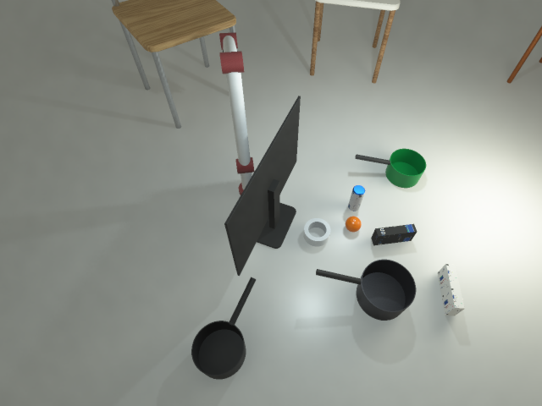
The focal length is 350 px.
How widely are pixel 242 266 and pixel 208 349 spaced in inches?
12.09

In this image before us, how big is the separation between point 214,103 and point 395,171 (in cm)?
105.3

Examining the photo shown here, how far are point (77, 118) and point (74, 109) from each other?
0.268 feet

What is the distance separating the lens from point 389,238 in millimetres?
1402

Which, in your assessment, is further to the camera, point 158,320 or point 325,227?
point 325,227

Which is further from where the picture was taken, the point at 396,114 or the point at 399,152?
the point at 396,114

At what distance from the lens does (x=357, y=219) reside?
1449 millimetres

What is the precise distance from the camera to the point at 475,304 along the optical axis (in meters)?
1.290

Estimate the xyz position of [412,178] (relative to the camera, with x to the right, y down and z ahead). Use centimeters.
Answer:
(65.1, -11.1, 155.0)

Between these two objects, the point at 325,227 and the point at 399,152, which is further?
the point at 399,152

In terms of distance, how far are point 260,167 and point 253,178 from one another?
0.169 ft

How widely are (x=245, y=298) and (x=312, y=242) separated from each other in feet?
1.223

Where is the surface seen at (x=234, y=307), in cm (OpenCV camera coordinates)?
(-13.5, 39.2, 131.6)

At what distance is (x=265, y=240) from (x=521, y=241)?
3.667ft

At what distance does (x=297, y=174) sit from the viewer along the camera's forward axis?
5.478 feet

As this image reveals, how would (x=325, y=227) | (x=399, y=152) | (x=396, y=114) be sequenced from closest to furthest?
1. (x=325, y=227)
2. (x=399, y=152)
3. (x=396, y=114)

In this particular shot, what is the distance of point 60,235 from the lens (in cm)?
151.1

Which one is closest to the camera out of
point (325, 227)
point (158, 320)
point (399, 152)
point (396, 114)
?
point (158, 320)

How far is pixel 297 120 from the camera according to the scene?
1.372 m

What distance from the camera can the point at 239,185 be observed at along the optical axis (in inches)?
62.92

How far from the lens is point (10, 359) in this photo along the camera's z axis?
124.5 centimetres

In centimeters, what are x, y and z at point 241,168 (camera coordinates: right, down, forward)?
(-11.6, -14.0, 143.7)

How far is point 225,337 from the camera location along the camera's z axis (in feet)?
4.107
